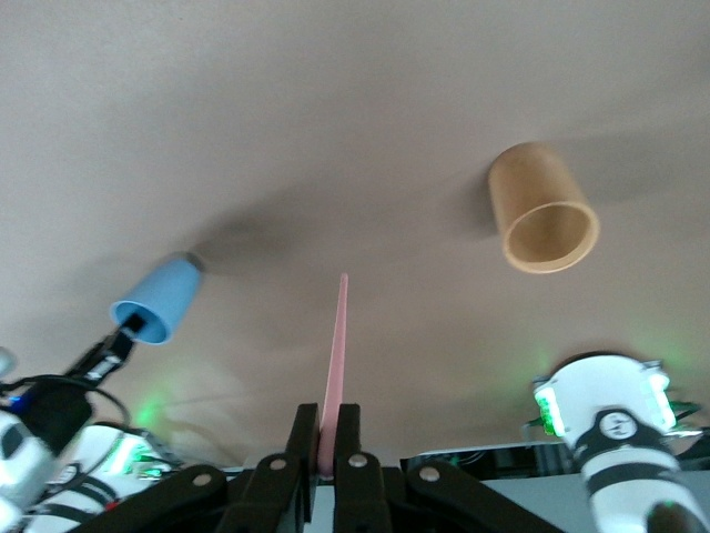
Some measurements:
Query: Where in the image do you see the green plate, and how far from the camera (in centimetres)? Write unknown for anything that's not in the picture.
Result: unknown
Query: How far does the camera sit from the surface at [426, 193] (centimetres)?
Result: Approximately 52.0 cm.
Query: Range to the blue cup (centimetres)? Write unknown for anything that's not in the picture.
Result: Approximately 52.8 cm.
